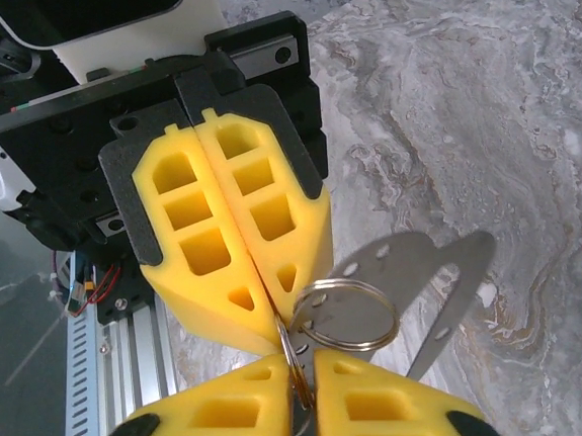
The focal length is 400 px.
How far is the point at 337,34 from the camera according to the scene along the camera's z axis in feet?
2.008

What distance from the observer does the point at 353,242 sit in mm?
400

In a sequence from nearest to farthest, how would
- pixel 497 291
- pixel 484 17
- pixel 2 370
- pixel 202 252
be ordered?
pixel 202 252 → pixel 497 291 → pixel 2 370 → pixel 484 17

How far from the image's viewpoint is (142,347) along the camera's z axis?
1.393ft

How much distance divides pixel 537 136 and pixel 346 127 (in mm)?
209

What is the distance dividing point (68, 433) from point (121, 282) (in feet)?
0.528

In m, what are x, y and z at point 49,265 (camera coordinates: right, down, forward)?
(-0.336, 0.066, 0.550)

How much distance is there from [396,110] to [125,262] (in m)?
0.380

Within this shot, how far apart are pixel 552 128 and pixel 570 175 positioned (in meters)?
0.060

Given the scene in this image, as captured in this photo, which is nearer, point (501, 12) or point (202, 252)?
point (202, 252)

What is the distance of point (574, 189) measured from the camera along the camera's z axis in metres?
0.347

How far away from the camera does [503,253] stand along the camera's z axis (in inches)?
13.39

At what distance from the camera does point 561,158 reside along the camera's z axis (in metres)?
0.368

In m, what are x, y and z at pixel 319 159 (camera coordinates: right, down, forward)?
(0.013, -0.026, 0.175)

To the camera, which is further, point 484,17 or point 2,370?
point 484,17

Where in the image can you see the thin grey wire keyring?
(353, 282)

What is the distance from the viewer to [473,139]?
0.417 metres

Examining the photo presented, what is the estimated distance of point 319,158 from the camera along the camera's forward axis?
0.175 metres
